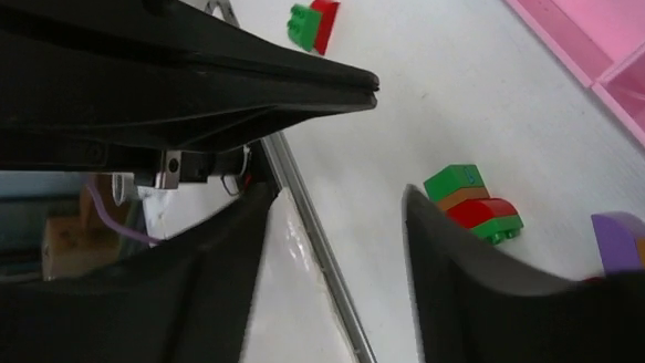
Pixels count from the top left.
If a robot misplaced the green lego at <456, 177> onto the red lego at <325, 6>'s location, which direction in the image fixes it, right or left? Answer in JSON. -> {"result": "right"}
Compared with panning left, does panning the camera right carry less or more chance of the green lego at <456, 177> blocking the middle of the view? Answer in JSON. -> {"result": "more"}
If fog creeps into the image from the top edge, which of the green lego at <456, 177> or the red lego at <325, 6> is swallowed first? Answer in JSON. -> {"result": "the red lego"}
